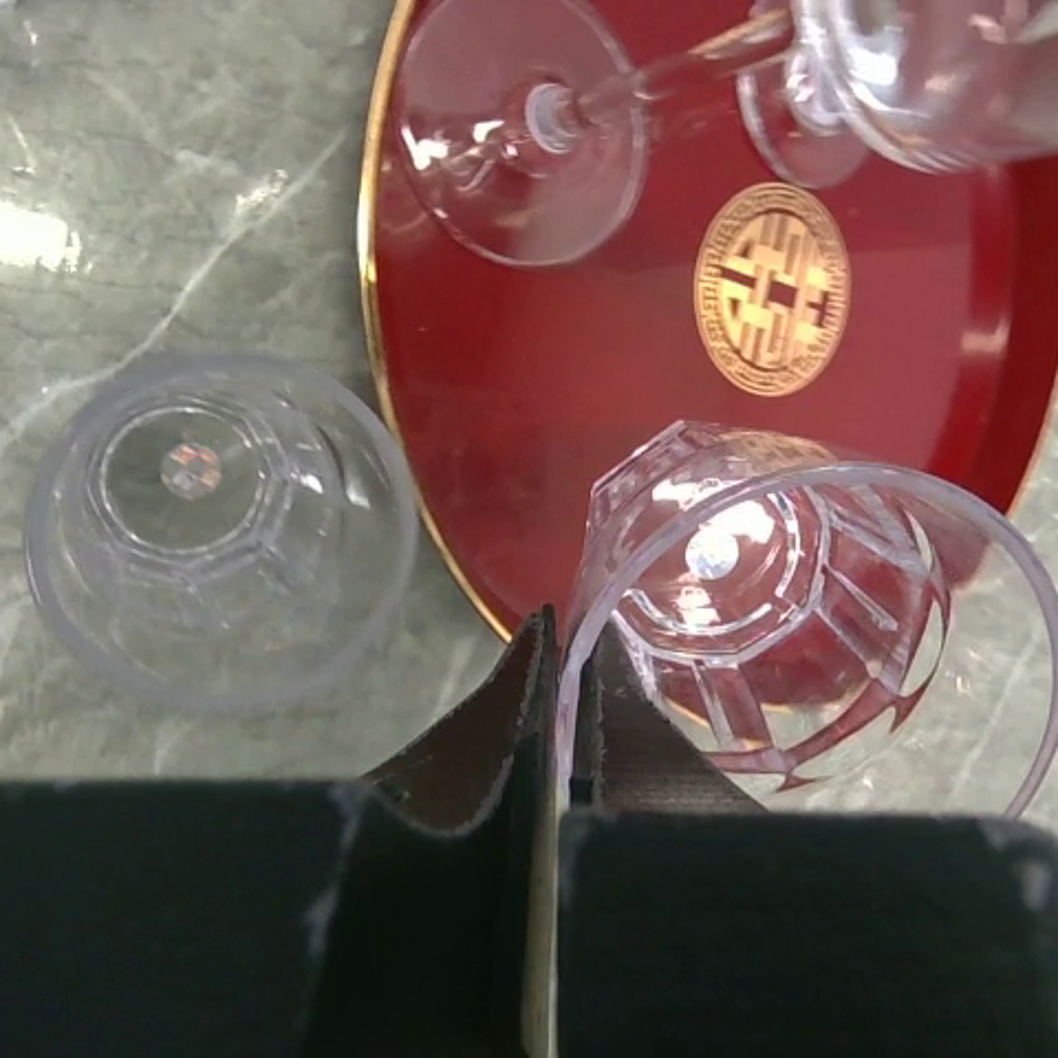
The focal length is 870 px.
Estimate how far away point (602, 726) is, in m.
0.094
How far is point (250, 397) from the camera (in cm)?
21.2
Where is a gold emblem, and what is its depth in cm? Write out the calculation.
Location: (772, 265)
Edges: (772, 184), (772, 395)
Apparent size = 395 - 184 = 211 px
Physical size ≈ 7.0 cm
Depth = focal length × physical size / apparent size = 870 × 7.0 / 211 = 28.9 cm
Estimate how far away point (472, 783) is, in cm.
7.8
